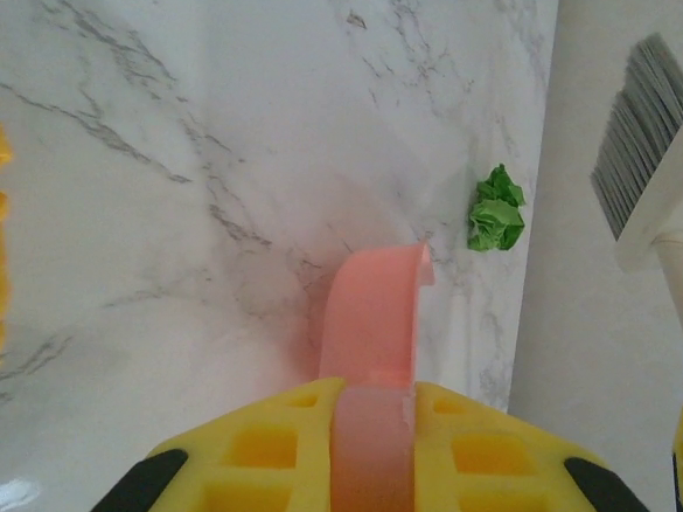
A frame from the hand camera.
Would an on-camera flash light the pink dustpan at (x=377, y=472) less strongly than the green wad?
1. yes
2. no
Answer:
2
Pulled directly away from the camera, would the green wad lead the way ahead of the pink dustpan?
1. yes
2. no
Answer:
1
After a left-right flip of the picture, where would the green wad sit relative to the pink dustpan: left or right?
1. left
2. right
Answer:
1
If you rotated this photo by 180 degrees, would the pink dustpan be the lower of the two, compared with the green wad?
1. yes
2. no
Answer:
2
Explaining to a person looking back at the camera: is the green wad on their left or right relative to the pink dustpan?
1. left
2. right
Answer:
1
